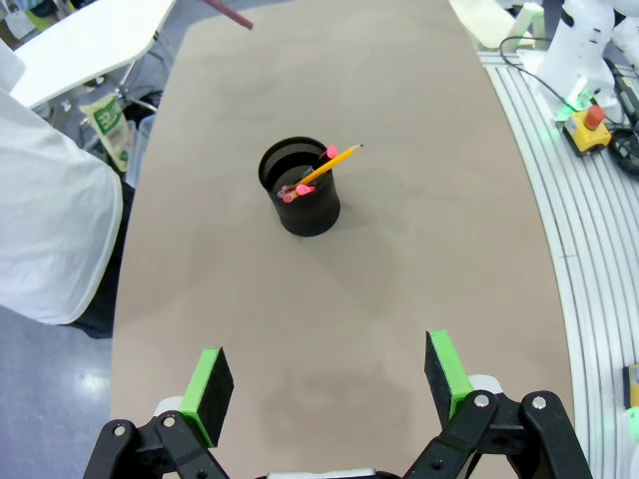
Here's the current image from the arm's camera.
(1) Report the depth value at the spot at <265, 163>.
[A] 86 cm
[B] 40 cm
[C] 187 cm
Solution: [B] 40 cm
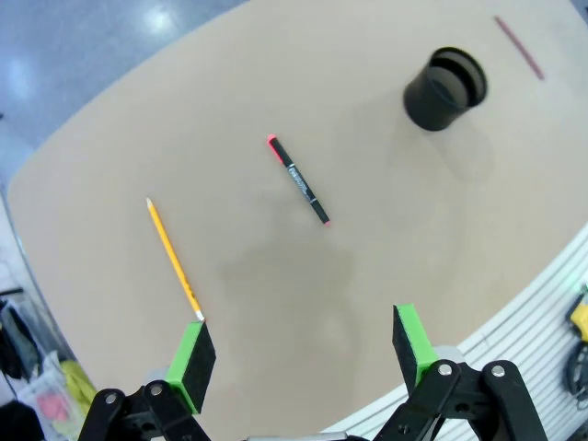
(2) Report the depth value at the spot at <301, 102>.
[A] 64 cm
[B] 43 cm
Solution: [B] 43 cm
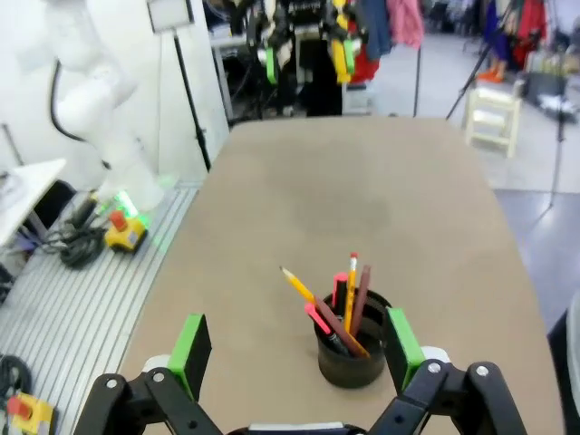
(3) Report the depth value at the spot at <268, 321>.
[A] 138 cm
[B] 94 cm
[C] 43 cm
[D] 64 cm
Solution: [C] 43 cm
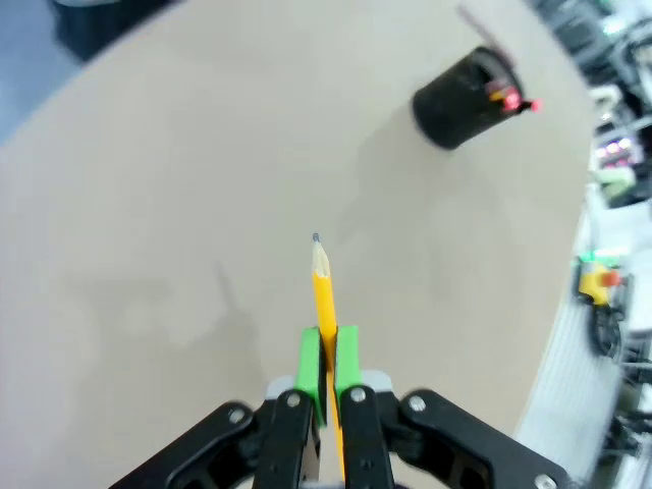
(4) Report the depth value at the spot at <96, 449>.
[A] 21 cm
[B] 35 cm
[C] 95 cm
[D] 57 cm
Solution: [A] 21 cm
